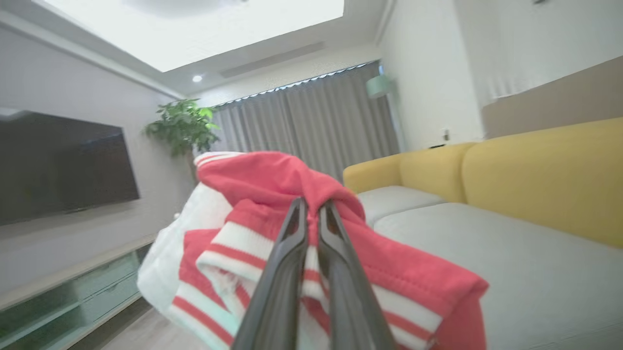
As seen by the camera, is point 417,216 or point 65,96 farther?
point 65,96

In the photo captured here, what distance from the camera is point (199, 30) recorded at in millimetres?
2314

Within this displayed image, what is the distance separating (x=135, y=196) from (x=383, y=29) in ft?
11.205

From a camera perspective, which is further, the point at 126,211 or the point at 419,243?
the point at 126,211

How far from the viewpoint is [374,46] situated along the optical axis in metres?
3.404

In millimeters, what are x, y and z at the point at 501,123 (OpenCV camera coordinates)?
(1182, -388, 1449)

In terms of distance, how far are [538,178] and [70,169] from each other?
276.2 centimetres

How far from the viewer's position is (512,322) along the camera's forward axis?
478mm

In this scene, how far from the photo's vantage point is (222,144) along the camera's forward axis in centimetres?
370.6

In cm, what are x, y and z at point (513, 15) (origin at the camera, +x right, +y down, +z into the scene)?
(126.4, -107.1, 141.4)

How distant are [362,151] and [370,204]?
1.770m

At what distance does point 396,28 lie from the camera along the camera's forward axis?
2.608 metres

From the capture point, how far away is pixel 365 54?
3.422 m

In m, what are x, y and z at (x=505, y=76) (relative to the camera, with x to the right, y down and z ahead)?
(1.304, -0.736, 1.547)

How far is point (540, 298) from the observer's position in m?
0.504

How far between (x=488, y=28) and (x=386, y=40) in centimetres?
166.4

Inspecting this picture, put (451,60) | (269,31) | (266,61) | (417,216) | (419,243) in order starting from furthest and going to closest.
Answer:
(266,61) > (269,31) > (451,60) > (417,216) > (419,243)

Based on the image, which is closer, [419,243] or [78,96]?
[419,243]

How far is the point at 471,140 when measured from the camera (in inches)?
69.74

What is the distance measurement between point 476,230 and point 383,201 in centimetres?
100.7

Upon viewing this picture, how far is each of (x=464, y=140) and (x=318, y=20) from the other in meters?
1.980

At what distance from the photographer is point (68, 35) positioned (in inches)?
75.00

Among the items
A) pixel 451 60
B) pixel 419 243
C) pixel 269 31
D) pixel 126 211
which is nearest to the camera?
pixel 419 243
